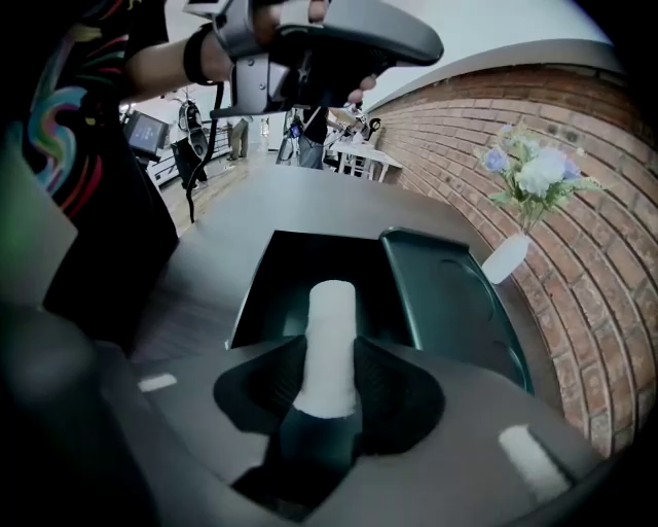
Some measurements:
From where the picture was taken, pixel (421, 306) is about 0.1 m away.
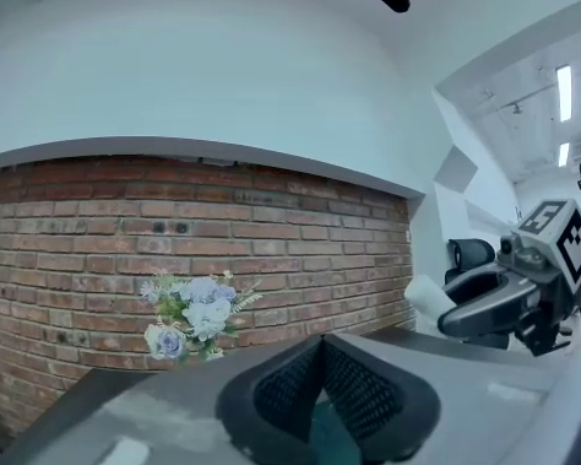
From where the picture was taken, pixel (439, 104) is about 0.7 m away.
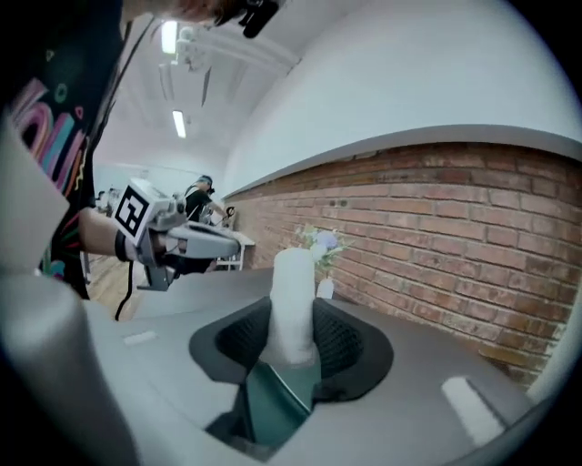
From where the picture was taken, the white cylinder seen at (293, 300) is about 0.1 m away.
